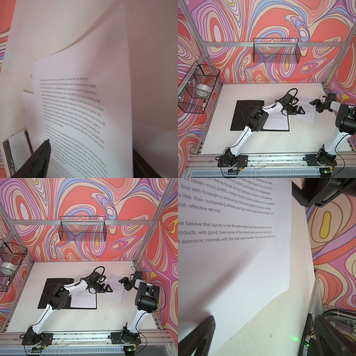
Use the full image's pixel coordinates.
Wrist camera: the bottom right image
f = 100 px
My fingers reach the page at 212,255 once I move 4.7cm to the left, 5.3cm up and 2.8cm forward.
